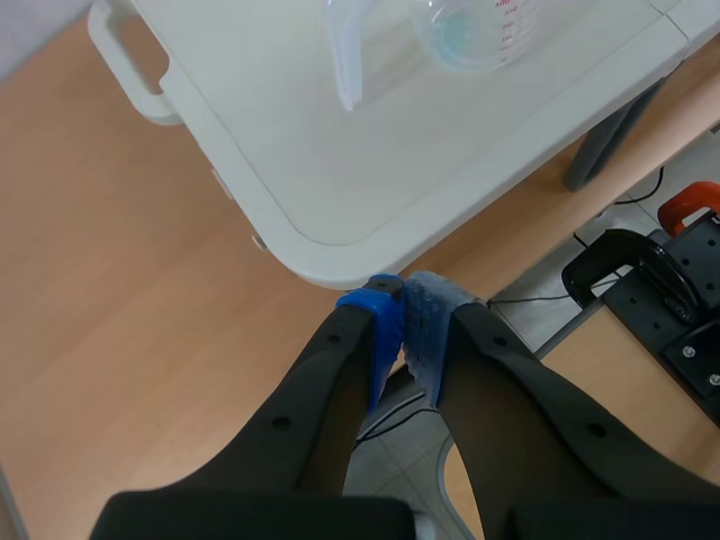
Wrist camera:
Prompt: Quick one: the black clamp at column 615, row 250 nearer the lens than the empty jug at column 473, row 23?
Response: Nope.

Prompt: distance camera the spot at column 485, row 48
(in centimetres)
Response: Its depth is about 27.2 cm.

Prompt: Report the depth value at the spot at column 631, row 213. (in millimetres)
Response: Its depth is about 1120 mm.

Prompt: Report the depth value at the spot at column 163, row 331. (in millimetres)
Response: The camera is 535 mm from the spot at column 163, row 331.

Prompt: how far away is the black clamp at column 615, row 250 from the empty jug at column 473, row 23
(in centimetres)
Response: I get 29.0 cm.

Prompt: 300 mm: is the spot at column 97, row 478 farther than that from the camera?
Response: Yep.

